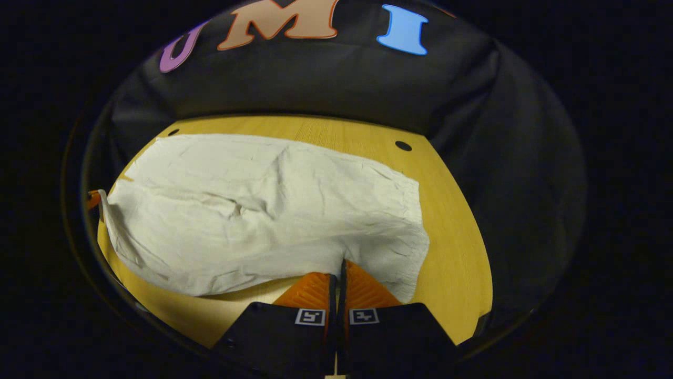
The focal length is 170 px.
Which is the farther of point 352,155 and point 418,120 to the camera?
point 418,120

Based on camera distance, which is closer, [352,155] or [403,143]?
[352,155]

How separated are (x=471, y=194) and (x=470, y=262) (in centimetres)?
51.8

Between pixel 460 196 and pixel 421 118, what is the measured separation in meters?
0.327

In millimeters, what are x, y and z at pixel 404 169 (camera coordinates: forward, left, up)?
(395, -168, 70)

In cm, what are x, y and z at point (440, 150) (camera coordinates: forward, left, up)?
(59.1, -43.1, 20.4)

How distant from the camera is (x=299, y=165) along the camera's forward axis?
31.7cm

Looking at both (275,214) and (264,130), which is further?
(264,130)

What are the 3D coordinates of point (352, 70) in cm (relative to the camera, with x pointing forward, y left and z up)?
(33.8, -4.0, 37.5)

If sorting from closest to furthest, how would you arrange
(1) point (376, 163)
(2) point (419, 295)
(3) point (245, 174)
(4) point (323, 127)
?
(2) point (419, 295)
(3) point (245, 174)
(1) point (376, 163)
(4) point (323, 127)

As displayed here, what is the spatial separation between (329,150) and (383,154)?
0.500ft

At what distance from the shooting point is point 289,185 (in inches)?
10.81

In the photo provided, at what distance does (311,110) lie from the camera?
47.7cm

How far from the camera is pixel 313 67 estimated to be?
32.4cm

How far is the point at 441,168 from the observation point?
1.432 feet

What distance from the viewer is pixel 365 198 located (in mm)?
283

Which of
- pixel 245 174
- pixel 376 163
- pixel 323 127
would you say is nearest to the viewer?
pixel 245 174

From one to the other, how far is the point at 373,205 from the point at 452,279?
0.679 feet

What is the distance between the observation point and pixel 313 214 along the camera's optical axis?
0.784 ft

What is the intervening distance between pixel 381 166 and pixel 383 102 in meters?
0.266

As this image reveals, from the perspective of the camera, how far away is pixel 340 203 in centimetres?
26.5

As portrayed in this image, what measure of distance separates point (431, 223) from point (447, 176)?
236 millimetres

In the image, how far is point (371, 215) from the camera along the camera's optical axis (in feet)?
0.834
